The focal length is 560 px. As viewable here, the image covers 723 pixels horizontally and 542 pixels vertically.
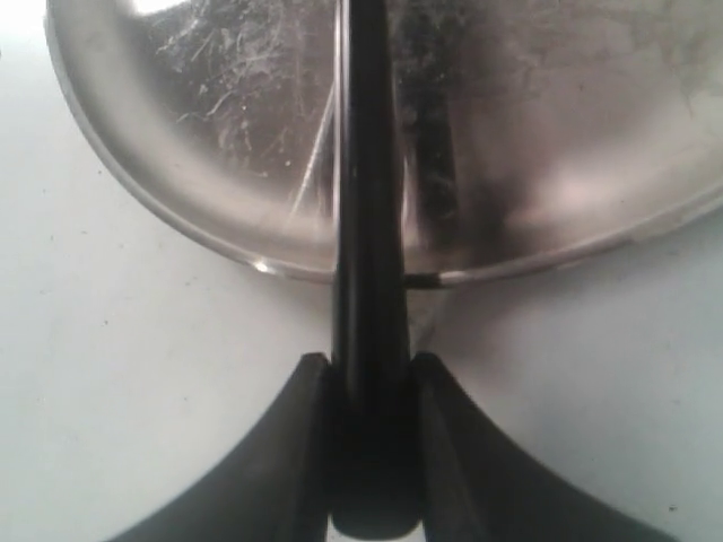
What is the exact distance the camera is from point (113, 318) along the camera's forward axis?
0.17 m

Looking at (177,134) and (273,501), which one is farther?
(177,134)

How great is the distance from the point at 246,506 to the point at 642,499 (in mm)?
84

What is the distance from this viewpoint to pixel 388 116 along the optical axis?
121 millimetres

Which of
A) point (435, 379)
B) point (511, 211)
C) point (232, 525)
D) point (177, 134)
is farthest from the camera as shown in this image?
point (177, 134)

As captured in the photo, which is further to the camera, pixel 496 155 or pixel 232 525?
pixel 496 155

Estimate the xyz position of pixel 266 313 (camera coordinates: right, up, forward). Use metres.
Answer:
(-0.025, -0.017, 0.148)

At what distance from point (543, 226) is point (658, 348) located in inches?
1.30

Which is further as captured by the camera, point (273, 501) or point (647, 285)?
point (647, 285)

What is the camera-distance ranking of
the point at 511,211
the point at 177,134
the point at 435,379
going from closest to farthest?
the point at 435,379, the point at 511,211, the point at 177,134

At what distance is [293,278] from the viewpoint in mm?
135

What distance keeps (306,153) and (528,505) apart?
10.5cm

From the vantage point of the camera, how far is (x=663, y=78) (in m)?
0.12

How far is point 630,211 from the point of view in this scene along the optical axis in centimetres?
11.4

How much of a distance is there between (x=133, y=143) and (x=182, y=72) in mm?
25

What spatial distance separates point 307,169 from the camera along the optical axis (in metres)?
0.14

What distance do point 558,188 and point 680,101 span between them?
0.03 meters

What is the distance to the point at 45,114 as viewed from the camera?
197mm

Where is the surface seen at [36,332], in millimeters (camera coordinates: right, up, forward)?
(-104, -27, 181)

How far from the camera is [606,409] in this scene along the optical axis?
0.12 meters

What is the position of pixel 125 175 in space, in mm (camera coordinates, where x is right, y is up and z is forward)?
(-65, 20, 155)

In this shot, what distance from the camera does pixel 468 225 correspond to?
0.418 feet

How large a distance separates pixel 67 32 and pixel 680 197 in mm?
175
